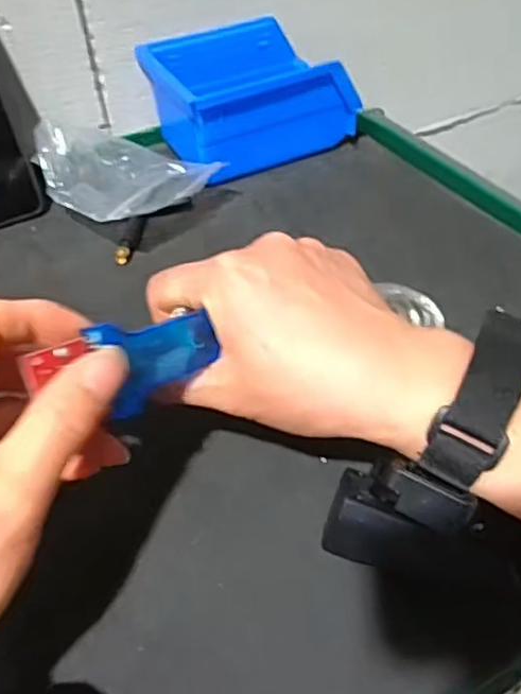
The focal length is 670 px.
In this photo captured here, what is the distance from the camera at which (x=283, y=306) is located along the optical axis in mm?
259

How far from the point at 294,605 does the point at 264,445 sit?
3.21 inches

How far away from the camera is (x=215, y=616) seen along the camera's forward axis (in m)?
0.269

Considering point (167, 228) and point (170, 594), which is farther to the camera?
point (167, 228)

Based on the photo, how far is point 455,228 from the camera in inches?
18.17

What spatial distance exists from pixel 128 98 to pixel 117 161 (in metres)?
0.081

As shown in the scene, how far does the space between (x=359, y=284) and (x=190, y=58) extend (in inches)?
13.42

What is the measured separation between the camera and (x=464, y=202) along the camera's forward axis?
48.0 centimetres

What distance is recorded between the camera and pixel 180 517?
0.983 ft

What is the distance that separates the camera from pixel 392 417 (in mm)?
250

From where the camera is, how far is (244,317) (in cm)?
26.0

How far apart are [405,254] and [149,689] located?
31.4cm

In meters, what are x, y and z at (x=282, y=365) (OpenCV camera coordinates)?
(0.009, 0.007, 0.254)

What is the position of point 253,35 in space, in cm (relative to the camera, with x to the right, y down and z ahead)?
(-0.5, -24.6, 55.4)

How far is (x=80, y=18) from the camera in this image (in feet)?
1.633

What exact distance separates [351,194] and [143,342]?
28.8cm

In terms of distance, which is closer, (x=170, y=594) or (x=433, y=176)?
(x=170, y=594)

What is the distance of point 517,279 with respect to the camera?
42.5 centimetres

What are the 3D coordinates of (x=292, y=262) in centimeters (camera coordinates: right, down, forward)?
(1.3, -3.3, 27.2)

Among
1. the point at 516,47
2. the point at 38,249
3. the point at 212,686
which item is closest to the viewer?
the point at 212,686

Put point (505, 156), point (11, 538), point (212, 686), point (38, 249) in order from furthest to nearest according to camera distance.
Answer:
point (505, 156)
point (38, 249)
point (212, 686)
point (11, 538)

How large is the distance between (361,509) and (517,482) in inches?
2.26
